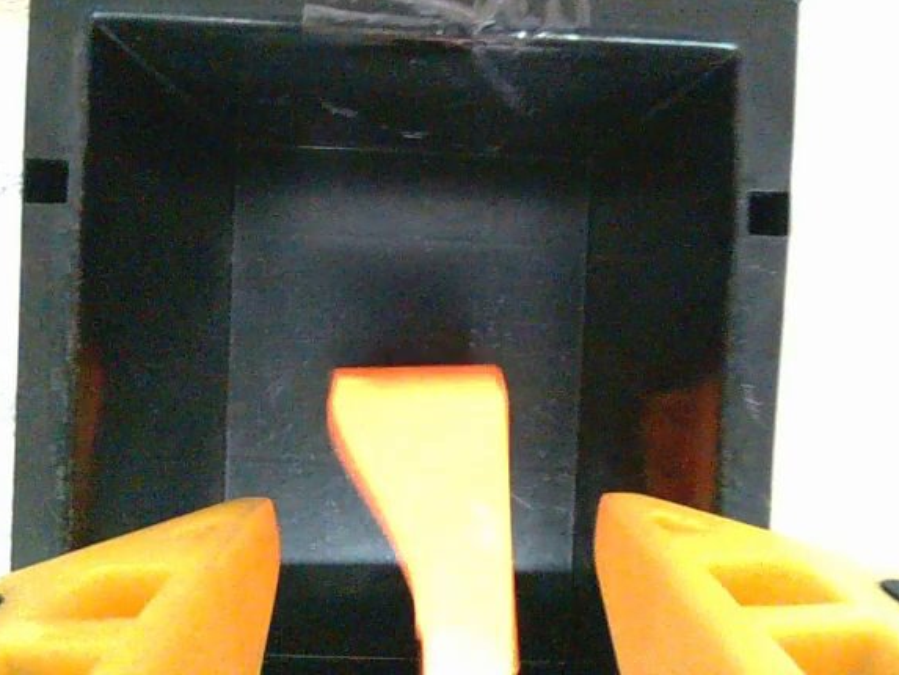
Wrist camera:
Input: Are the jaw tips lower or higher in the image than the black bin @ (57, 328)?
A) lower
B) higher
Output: A
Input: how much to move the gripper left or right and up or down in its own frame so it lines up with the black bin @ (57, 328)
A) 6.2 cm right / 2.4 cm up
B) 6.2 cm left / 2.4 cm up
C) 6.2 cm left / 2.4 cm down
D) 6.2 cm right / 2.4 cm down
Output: B
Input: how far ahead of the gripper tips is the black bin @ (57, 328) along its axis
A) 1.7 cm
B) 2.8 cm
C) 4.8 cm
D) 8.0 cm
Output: A
